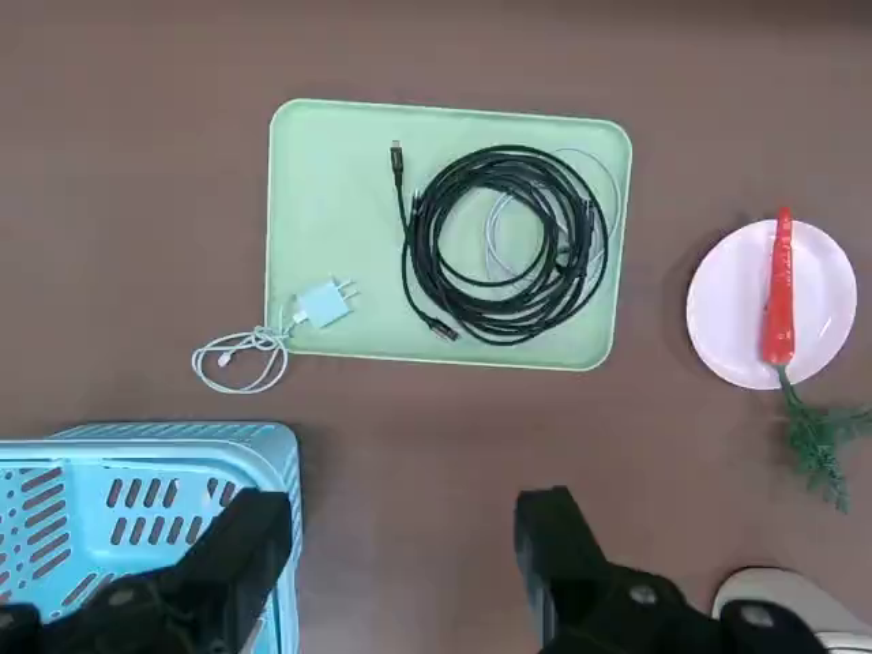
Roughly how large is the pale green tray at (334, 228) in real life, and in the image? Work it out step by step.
True size: about 37.7 cm
Opposite edges: (269, 223), (621, 247)
Apparent size = sqrt((621 - 269)^2 + (247 - 223)^2) = 353 px
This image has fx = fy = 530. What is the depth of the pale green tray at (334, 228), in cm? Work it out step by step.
Distance from the camera = focal length * true size / apparent size = 530 * 37.7 / 353 = 56.6 cm
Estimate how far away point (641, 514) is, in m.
0.607
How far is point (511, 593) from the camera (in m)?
0.618
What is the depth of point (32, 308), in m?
0.570
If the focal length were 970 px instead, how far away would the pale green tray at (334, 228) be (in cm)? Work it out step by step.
Distance from the camera = focal length * true size / apparent size = 970 * 37.7 / 353 = 103.6 cm
